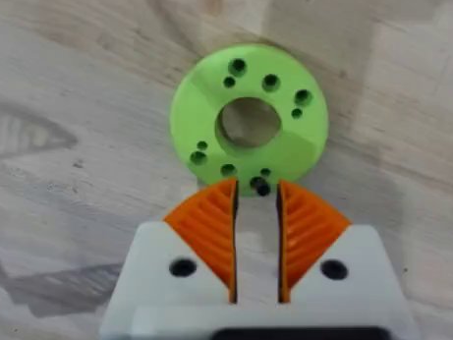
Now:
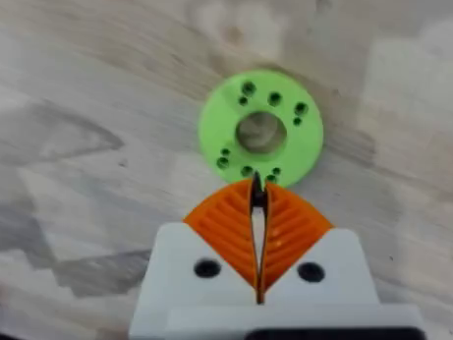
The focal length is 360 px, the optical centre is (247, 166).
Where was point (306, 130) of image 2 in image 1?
[307, 121]
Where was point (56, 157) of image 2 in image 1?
out of view
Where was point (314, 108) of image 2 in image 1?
[319, 94]
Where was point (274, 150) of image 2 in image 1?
[264, 147]
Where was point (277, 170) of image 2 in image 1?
[266, 171]
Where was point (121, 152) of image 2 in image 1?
[75, 151]
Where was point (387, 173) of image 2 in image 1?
[404, 173]
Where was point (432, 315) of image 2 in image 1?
[449, 331]
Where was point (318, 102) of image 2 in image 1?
[323, 86]
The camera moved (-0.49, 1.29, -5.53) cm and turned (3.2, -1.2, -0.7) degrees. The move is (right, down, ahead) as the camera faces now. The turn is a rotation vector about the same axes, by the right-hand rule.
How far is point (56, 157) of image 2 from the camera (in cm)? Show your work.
Same point in image 1: out of view, so can't triangulate
Depth by eye ≈ 29.8 cm
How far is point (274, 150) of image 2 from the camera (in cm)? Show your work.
Same point in image 1: (264, 147)
Lens distortion: small
With the camera's turn undone = (264, 147) rotated by (-3.2, 1.2, 0.7) degrees = (272, 167)
Parallax in y = 167 − 150 = 17 px
Pixels from centre = 167 − 166 = 1 px
Depth = (focal length × move down − pixels from centre × move ahead) / parallax = (360 × 1.29 − 1 × (-5.53)) / 17 = (464.4 − (-5.53)) / 17 = 469.93 / 17 = 27.6 cm
